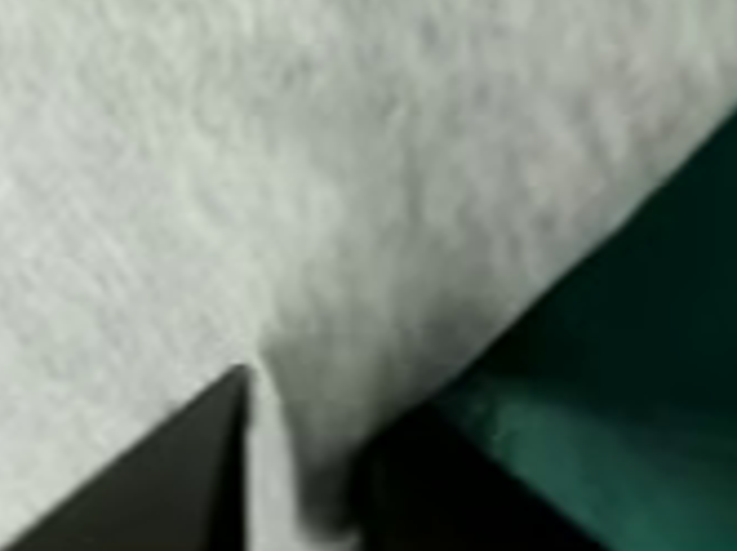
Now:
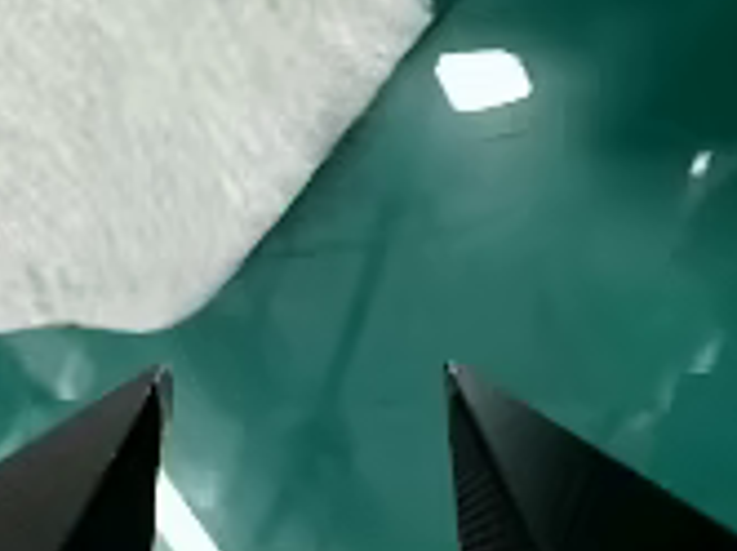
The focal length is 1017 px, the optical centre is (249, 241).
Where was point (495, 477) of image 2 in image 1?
on the gripper
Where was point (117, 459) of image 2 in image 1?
on the gripper
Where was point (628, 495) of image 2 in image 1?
on the gripper
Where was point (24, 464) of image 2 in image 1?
on the gripper
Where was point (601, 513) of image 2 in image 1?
on the gripper
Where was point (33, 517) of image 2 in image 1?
on the gripper
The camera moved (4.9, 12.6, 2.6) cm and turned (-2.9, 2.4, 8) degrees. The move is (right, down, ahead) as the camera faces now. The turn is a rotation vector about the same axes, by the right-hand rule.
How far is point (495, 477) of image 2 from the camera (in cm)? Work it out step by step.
Same point in image 1: it moves with the camera, so can't triangulate
Depth by eye ≈ 15.1 cm
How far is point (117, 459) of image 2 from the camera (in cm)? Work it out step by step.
Same point in image 1: it moves with the camera, so can't triangulate
Depth by eye ≈ 13.3 cm
